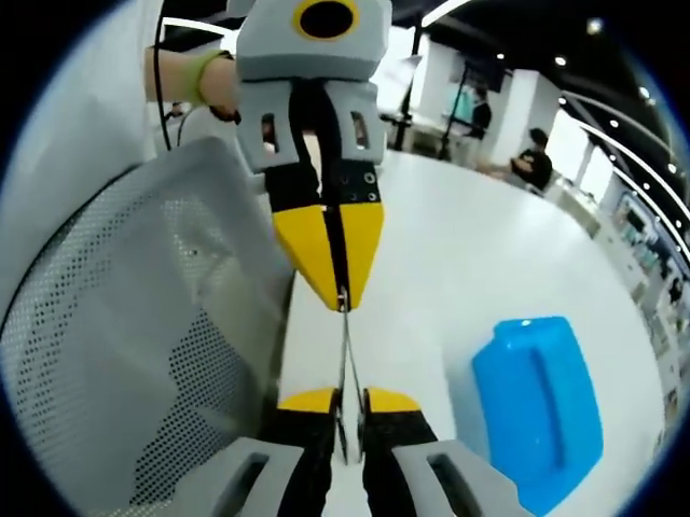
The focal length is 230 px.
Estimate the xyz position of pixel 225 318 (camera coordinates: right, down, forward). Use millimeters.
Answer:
(-101, 36, 168)

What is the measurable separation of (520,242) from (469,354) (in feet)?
1.026

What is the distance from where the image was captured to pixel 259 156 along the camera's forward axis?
0.087 metres

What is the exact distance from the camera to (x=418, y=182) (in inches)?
18.14

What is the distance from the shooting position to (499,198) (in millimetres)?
511

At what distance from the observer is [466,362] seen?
179 millimetres

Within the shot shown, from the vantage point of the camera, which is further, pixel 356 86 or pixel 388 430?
pixel 356 86

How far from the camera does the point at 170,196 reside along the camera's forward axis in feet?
0.392

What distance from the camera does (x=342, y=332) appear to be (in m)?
0.192

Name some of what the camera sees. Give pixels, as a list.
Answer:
- tweezers (345, 355)

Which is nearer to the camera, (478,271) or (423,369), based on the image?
(423,369)

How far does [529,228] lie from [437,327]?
446mm

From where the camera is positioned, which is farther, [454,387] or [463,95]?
[463,95]

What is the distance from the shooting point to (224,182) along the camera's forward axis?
157mm

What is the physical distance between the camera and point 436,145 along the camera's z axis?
6.674 ft

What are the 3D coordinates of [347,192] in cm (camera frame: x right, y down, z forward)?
(0.0, -3.8, 9.8)

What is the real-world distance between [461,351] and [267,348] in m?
0.179

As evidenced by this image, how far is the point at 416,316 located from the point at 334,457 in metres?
0.147
